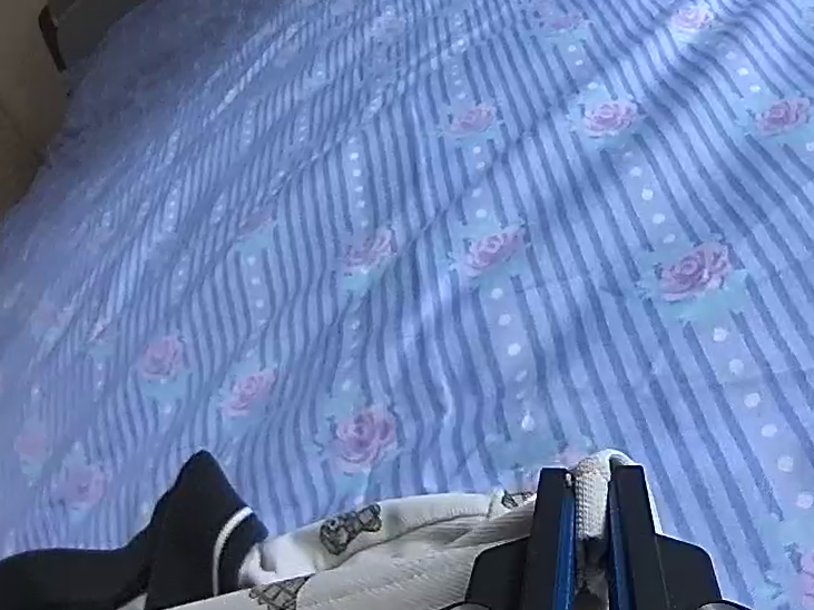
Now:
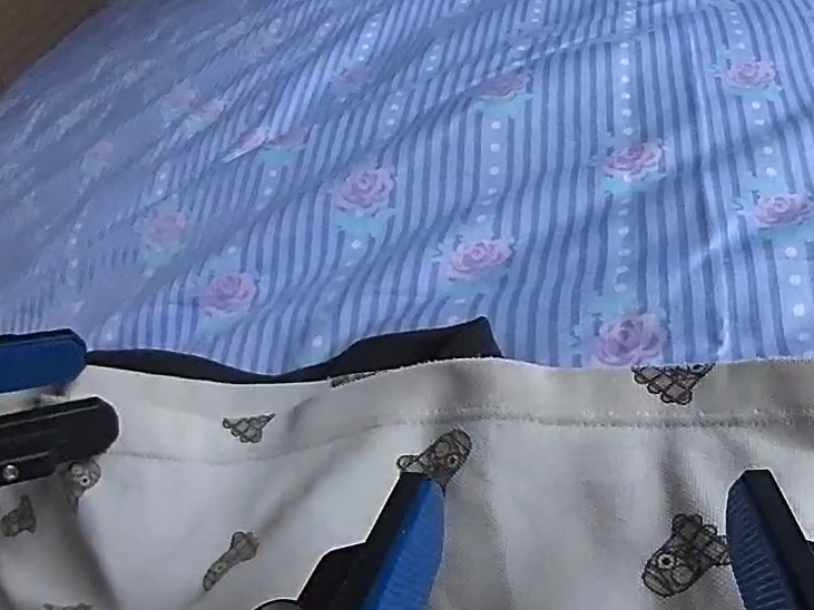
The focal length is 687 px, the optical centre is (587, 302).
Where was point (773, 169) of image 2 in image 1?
[483, 210]
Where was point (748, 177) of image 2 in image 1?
[459, 227]
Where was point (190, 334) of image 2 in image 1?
[66, 530]
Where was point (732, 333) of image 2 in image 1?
[453, 396]
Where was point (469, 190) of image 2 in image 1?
[244, 328]
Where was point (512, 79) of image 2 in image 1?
[266, 209]
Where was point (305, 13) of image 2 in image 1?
[129, 198]
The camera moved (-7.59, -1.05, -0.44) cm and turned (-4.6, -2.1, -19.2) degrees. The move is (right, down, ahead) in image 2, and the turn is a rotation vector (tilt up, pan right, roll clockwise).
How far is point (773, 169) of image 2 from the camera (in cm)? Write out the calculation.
Same point in image 1: (483, 210)
Lens distortion: small
Without the rotation = (483, 210) rotated by (4.6, 2.1, 19.2) degrees = (552, 129)
Shift in x = 552 − 773 = -221 px
Pixels from centre = 552 − 587 = -35 px
Depth = (focal length × move right − pixels from centre × move ahead) / shift = (687 × (-7.59) − (-35) × (-0.44)) / (-221) = (-5214.33 − 15.4) / (-221) = -5229.73 / (-221) = 23.7 cm
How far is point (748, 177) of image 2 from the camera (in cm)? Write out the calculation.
Same point in image 1: (459, 227)
Lens distortion: small
Without the rotation = (459, 227) rotated by (4.6, 2.1, 19.2) degrees = (524, 138)
Shift in x = 524 − 748 = -224 px
Pixels from centre = 524 − 587 = -63 px
Depth = (focal length × move right − pixels from centre × move ahead) / shift = (687 × (-7.59) − (-63) × (-0.44)) / (-224) = (-5214.33 − 27.72) / (-224) = -5242.05 / (-224) = 23.4 cm
